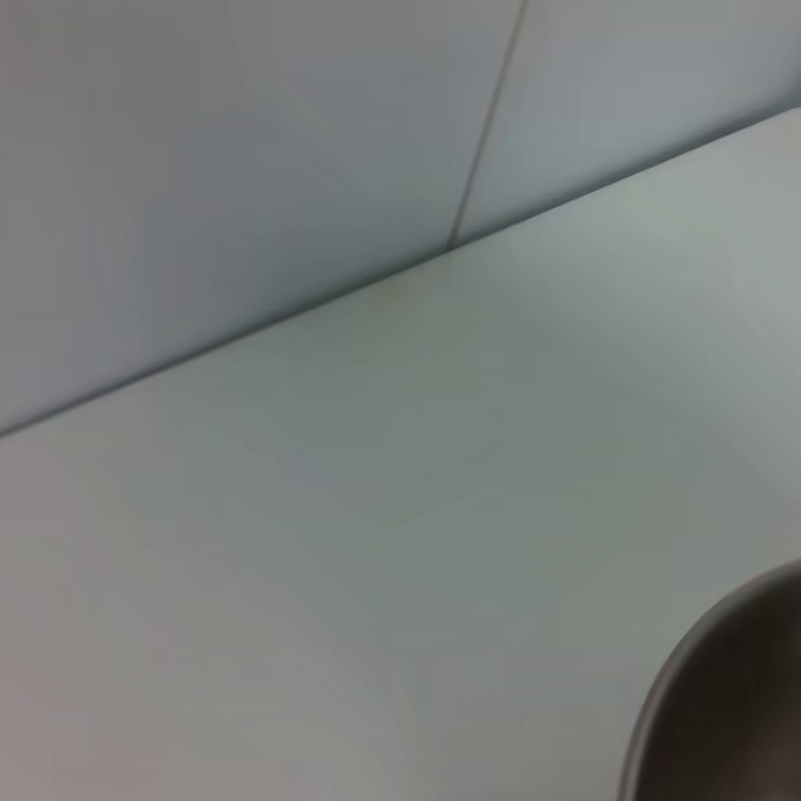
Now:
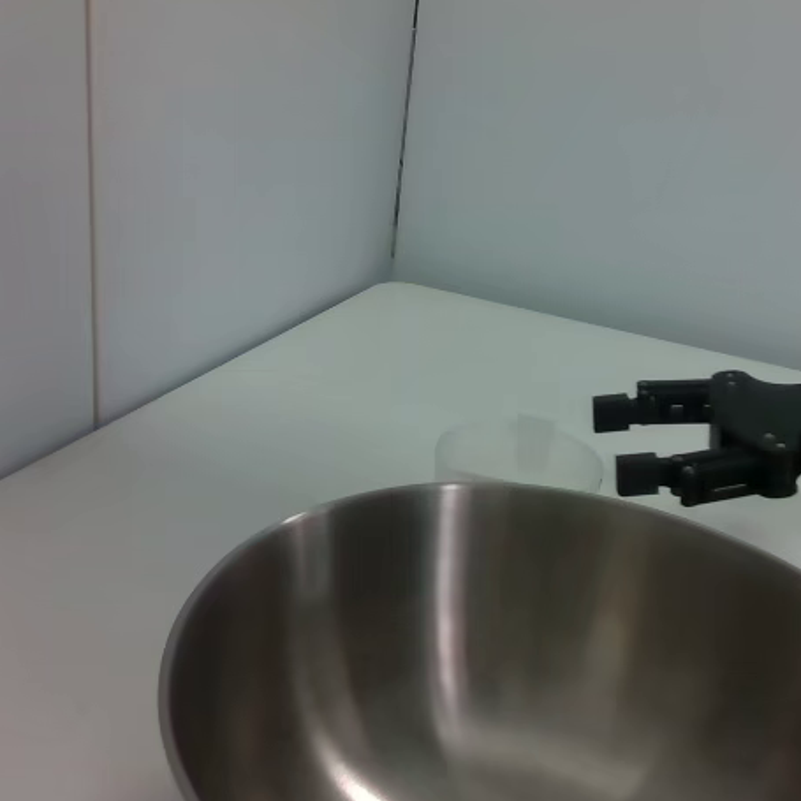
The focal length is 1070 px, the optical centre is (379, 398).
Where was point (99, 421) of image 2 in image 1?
[455, 240]
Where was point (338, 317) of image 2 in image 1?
[744, 149]
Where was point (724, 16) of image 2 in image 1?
out of view
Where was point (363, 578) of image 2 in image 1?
out of view
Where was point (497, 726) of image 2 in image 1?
out of view
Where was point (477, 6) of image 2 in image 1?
out of view
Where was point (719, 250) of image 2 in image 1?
out of view
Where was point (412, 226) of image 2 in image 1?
out of view
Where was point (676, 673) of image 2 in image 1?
out of view
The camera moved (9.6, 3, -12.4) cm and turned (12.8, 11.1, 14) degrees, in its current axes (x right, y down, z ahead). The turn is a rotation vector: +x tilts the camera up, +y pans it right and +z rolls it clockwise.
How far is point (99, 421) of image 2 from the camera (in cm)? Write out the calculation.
Match in image 1: (455, 240)
Lens distortion: small
Corrected for the turn = (455, 240) rotated by (-12.8, -11.1, -14) degrees = (237, 490)
Parallax in x = 237 − 99 = 138 px
Pixels from centre = 237 − 379 = -142 px
Depth = (focal length × move right − pixels from centre × move ahead) / parallax = (1070 × 9.6 − (-142) × (-12.4)) / 138 = (10272 − 1760.8) / 138 = 8511.2 / 138 = 61.7 cm
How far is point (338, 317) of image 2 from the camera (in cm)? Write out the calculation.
Match in image 1: (744, 149)
Lens distortion: small
Corrected for the turn = (744, 149) rotated by (-12.8, -11.1, -14) degrees = (481, 345)
Parallax in x = 481 − 338 = 143 px
Pixels from centre = 481 − 379 = 102 px
Depth = (focal length × move right − pixels from centre × move ahead) / parallax = (1070 × 9.6 − 102 × (-12.4)) / 143 = (10272 − (-1264.8)) / 143 = 11536.8 / 143 = 80.7 cm
